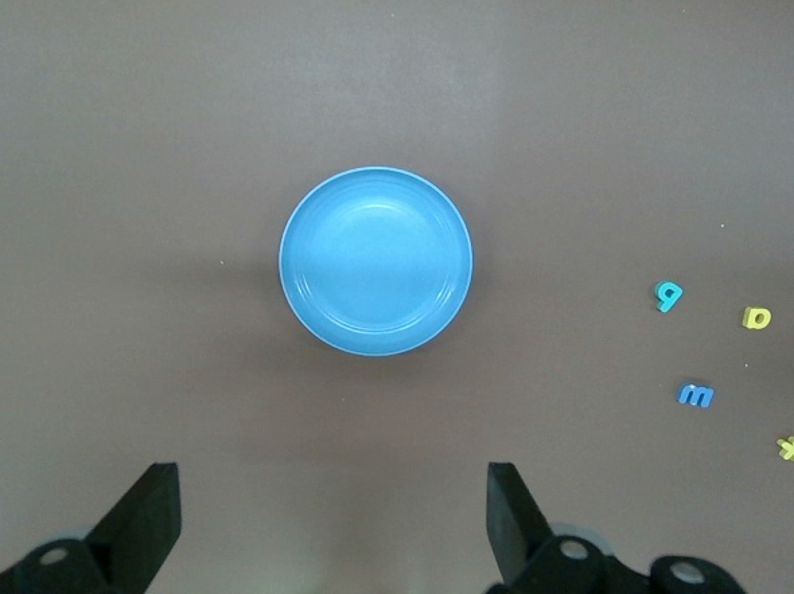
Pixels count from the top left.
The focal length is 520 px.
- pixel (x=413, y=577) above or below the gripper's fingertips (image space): below
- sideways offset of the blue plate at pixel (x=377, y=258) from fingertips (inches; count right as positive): 0.8
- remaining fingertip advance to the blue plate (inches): 15.5
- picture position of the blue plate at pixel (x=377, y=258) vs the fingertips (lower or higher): higher
